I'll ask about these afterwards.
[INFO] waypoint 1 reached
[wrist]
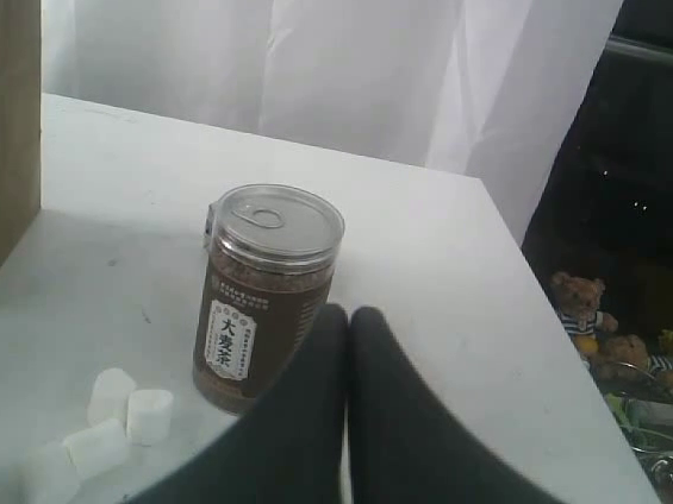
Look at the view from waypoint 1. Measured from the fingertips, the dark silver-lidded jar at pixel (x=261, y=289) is 20.0 centimeters away.
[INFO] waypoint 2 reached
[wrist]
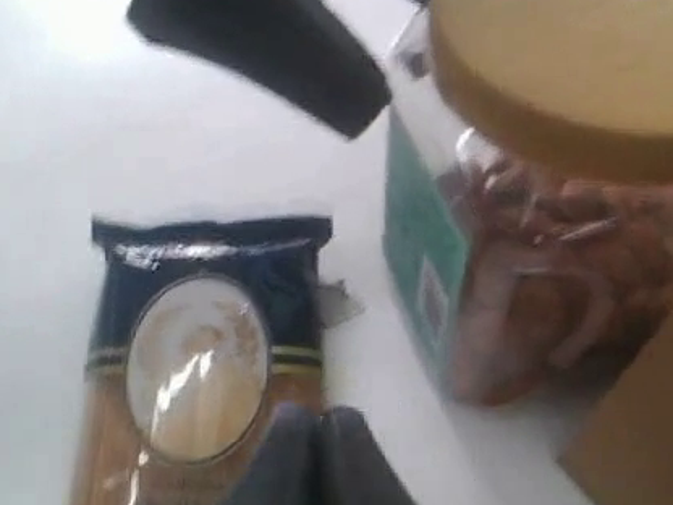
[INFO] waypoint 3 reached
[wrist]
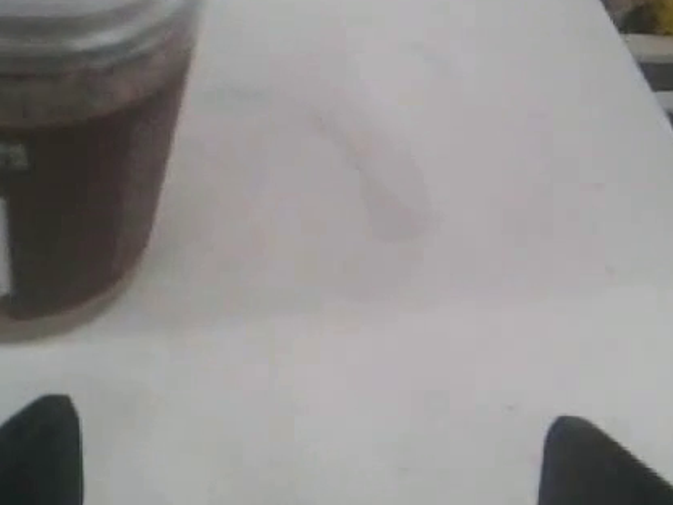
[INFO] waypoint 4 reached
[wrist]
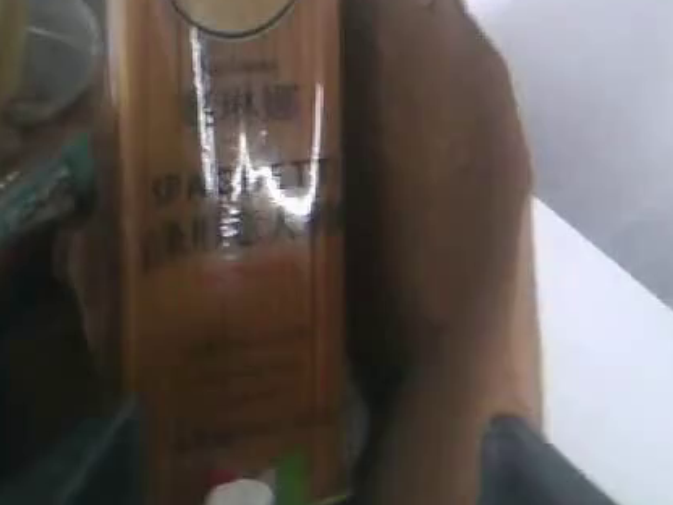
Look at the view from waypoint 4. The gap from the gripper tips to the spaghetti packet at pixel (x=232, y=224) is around 11.8 centimeters.
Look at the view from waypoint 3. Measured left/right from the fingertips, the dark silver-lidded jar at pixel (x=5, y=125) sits 5.2 centimeters to the left.
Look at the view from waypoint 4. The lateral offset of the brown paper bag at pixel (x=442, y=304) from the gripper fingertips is 4.0 centimeters to the right.
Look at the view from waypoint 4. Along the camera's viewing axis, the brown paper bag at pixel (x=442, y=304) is 24.3 centimeters out.
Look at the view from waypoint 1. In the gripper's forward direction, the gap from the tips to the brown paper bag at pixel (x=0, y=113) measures 28.9 centimeters.
